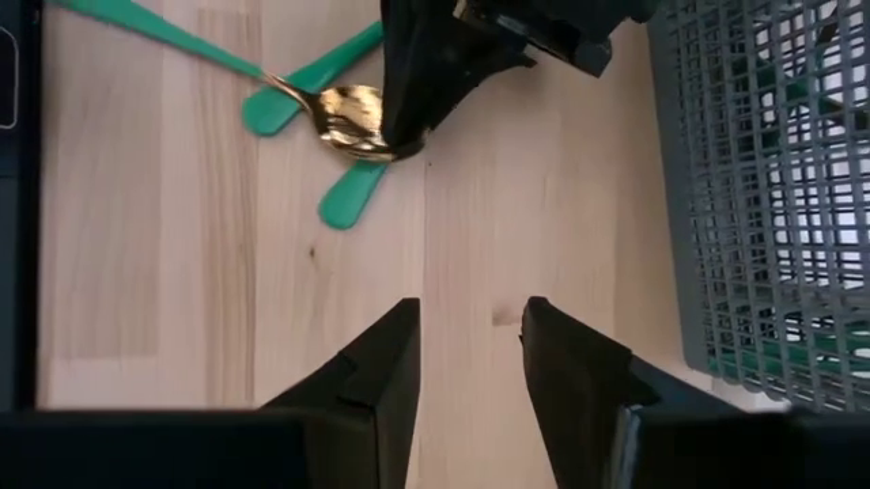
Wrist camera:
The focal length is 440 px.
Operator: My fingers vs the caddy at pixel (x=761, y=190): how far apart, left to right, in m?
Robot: right: 0.183
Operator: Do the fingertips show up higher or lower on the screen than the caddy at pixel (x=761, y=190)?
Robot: lower
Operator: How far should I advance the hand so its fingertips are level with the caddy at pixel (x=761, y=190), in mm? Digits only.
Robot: 158
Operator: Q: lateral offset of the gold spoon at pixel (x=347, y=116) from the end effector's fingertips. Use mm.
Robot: left: 59
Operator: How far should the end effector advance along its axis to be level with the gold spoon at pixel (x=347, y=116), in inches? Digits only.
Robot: 6.3
